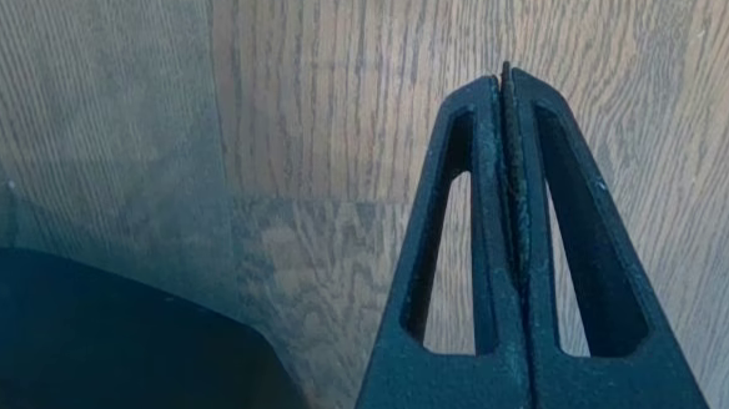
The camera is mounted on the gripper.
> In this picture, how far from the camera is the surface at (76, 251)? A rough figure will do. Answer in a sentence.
The depth of the surface at (76, 251) is 54 cm.
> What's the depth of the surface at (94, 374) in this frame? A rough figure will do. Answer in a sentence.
The distance from the camera to the surface at (94, 374) is 42 cm.
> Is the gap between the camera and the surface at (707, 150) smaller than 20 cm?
No.
